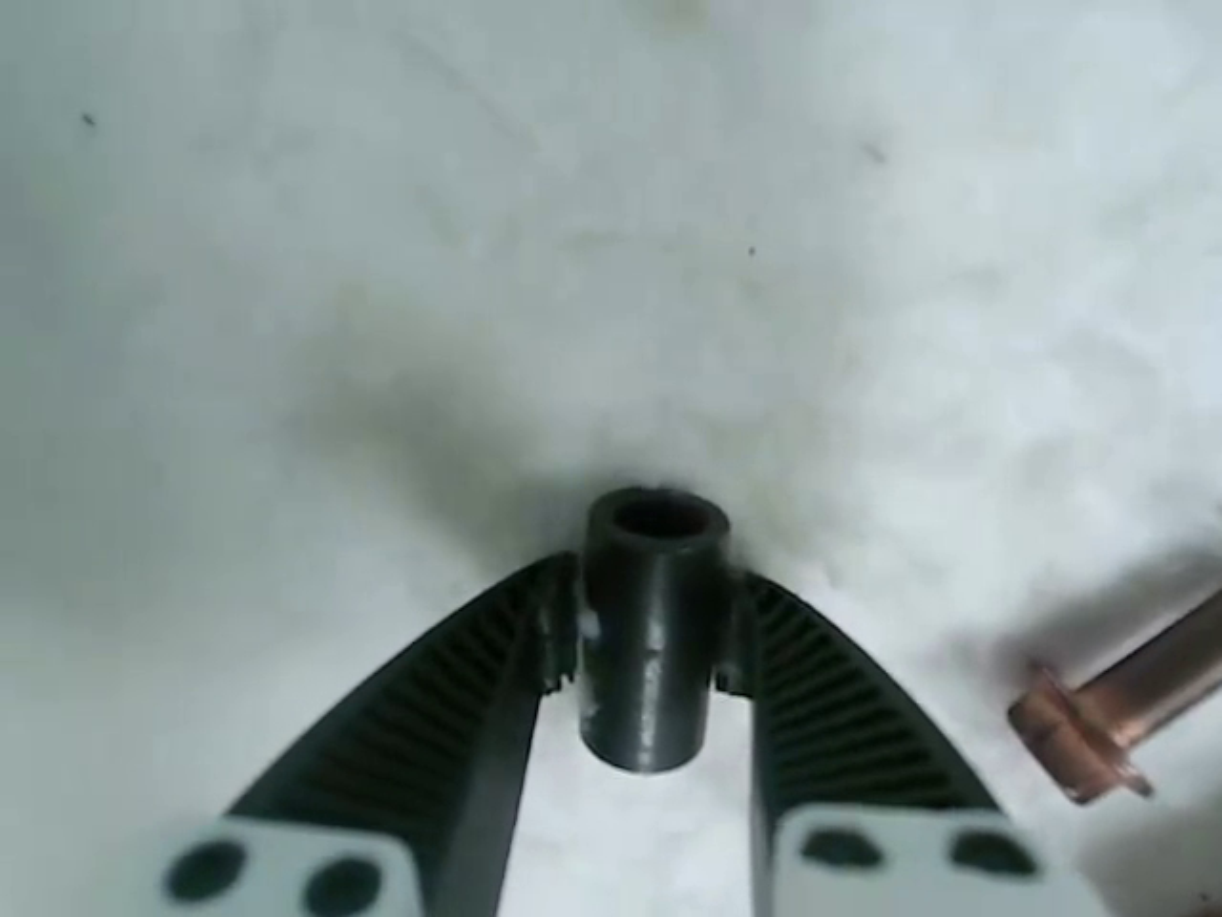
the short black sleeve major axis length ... 39 mm.
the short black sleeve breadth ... 19 mm.
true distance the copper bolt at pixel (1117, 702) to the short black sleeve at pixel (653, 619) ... 59 mm.
